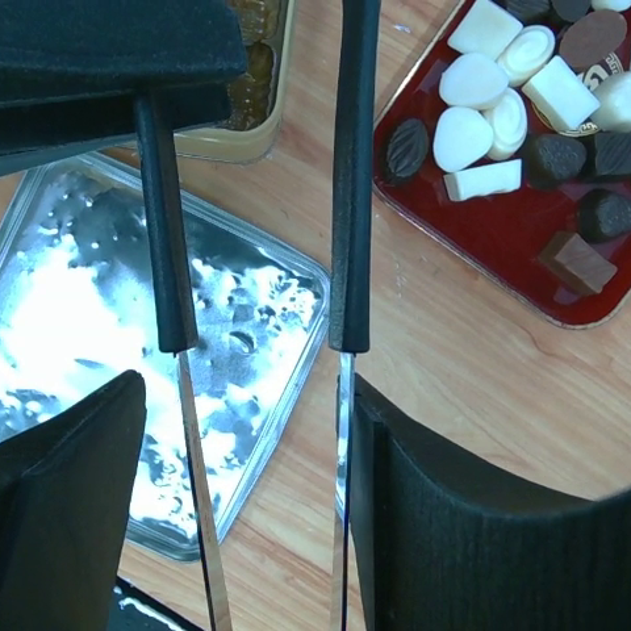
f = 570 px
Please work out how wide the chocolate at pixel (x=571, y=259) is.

2.3 cm

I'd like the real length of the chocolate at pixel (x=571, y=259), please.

3.8 cm

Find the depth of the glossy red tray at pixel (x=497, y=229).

32.0 cm

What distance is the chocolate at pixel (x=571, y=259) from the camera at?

30.6 cm

